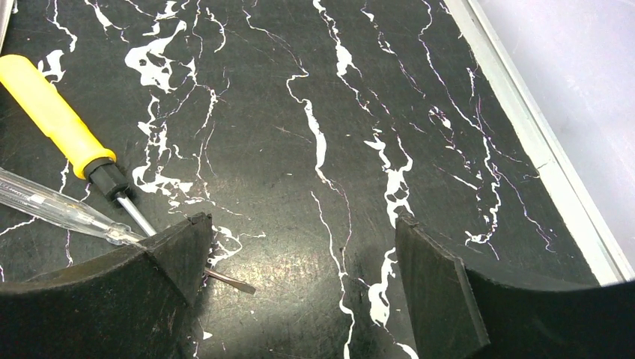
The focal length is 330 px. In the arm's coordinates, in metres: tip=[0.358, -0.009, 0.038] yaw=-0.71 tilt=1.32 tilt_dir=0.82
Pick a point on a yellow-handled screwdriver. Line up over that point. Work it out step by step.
Yellow-handled screwdriver: at (49, 111)
Spot straight below the gripper: (294, 237)
Gap right in the image: about -0.124 m
Gap up in the image: about 0.053 m
Image right, in the arm's axes = (cos(yaw), sin(yaw)) = (cos(-0.71), sin(-0.71)) = (0.758, -0.652)
Image up, in the arm's axes = (-sin(yaw), cos(yaw)) = (0.652, 0.758)
Move = gap right * image right + gap up * image up = -0.124 * (0.758, -0.652) + 0.053 * (0.652, 0.758) = (-0.059, 0.121) m
Target = tip + move = (0.358, -0.009) + (-0.059, 0.121) = (0.299, 0.112) m
Length of the move = sqrt((-0.059)^2 + 0.121^2) = 0.135 m
Already lined up (within 0.02 m)? 0.135 >= 0.02, so no
